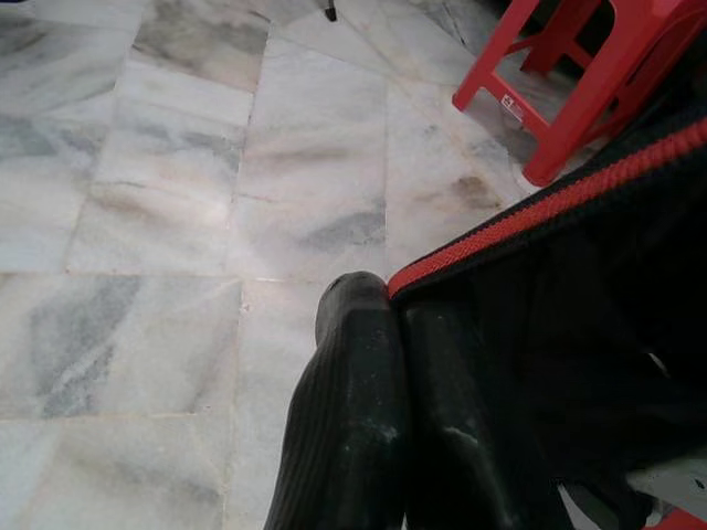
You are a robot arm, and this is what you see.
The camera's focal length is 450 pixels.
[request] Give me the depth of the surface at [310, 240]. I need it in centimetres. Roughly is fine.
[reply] 89 cm
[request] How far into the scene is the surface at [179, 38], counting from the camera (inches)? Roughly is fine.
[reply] 43 in
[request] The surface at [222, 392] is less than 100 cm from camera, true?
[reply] yes
